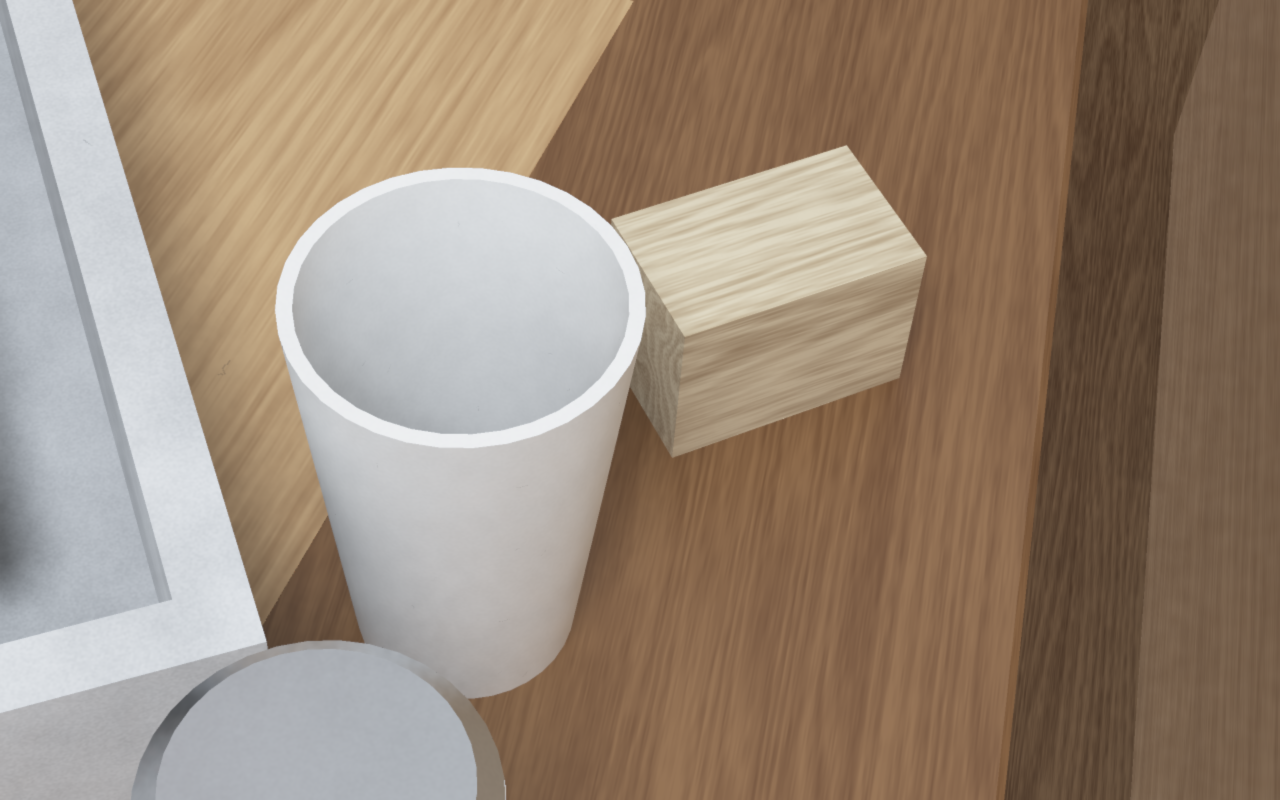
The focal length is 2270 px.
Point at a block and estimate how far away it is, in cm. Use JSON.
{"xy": [769, 298], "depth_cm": 50.0}
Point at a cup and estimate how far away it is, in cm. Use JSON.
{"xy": [462, 353], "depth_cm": 47.1}
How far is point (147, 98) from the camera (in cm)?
58.9
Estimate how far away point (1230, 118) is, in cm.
160.9
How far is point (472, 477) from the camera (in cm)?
40.6
